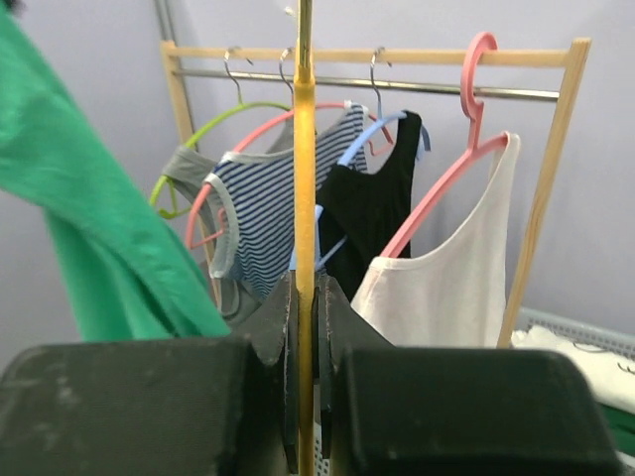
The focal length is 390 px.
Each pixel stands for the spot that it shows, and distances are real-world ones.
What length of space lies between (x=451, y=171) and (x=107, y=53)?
0.835 metres

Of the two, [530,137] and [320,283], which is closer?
[320,283]

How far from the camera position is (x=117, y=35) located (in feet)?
2.825

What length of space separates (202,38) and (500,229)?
0.810 meters

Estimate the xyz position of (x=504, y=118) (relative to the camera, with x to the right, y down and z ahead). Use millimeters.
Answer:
(320, -205, 665)

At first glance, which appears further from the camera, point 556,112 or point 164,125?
point 164,125

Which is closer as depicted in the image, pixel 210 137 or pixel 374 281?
pixel 374 281

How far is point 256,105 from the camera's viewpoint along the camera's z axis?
610mm

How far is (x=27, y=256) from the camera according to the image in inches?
31.87

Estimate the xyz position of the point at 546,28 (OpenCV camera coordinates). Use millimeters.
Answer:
(345, -317, 582)

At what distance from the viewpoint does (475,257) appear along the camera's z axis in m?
0.489

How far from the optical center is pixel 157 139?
1.006 metres

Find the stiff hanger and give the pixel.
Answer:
(305, 149)

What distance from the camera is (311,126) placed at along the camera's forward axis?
11.2 centimetres

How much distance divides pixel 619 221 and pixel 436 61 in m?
0.479

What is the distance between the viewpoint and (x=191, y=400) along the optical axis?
0.035 metres

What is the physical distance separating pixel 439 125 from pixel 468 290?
1.189 ft

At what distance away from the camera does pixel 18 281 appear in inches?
31.72
